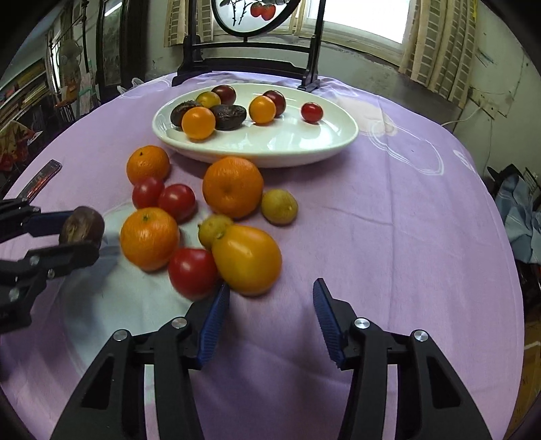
farther object (the white plate @ <288, 141> | the yellow-green fruit @ <279, 205>): The white plate
the orange tomato @ <198, 121> depth: 186 millimetres
the yellow-green fruit @ <279, 205> width: 27 millimetres
